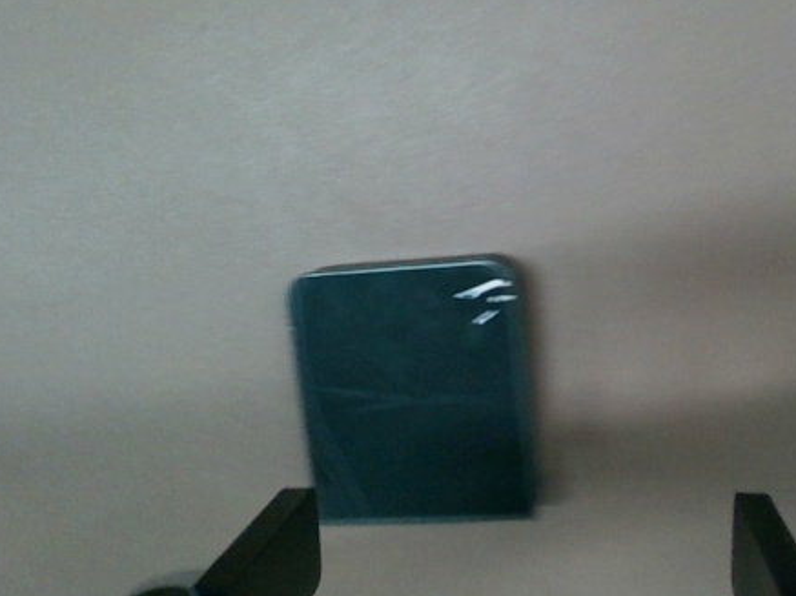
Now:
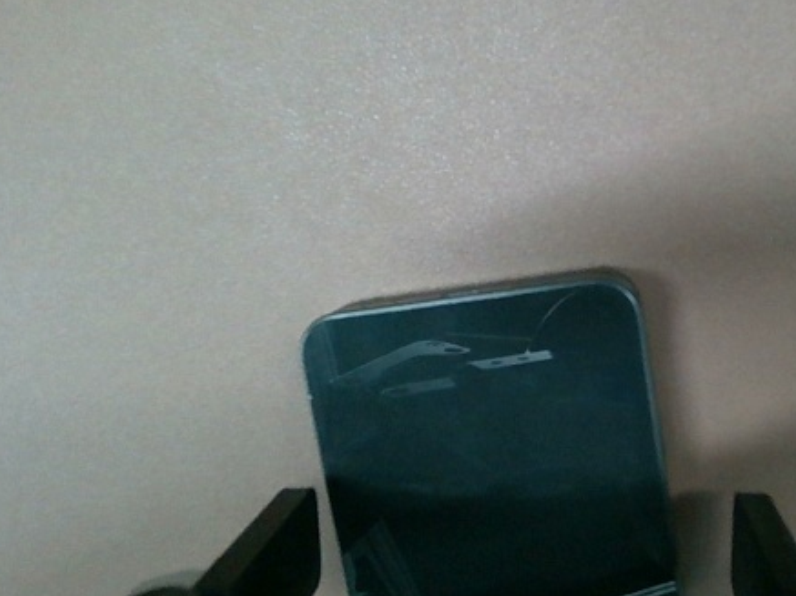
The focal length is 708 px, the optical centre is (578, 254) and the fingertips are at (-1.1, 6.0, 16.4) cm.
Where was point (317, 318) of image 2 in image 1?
[297, 275]
